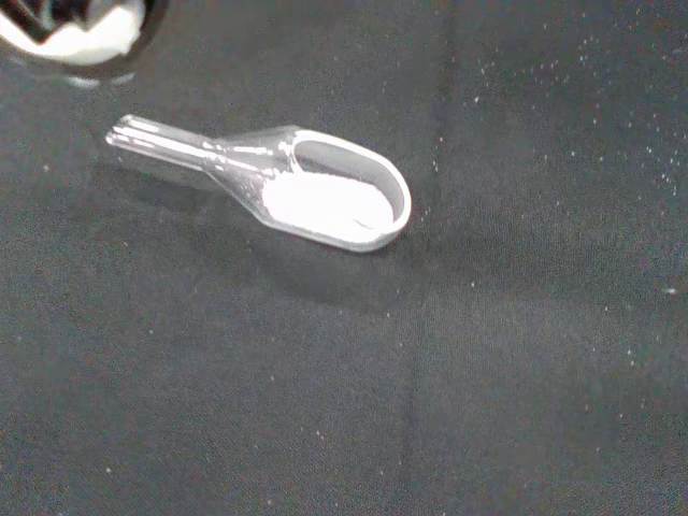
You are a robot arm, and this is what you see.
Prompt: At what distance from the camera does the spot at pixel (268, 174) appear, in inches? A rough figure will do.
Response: Roughly 9 in.

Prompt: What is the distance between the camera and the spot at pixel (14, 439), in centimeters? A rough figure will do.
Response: Roughly 18 cm.

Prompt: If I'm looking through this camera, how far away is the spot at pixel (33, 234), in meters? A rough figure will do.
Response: Roughly 0.22 m.

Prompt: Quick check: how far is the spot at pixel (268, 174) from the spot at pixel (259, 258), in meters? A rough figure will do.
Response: Roughly 0.03 m.

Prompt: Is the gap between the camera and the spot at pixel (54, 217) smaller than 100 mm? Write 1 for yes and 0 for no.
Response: 0

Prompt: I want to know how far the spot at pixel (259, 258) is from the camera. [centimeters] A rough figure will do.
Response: Roughly 22 cm.

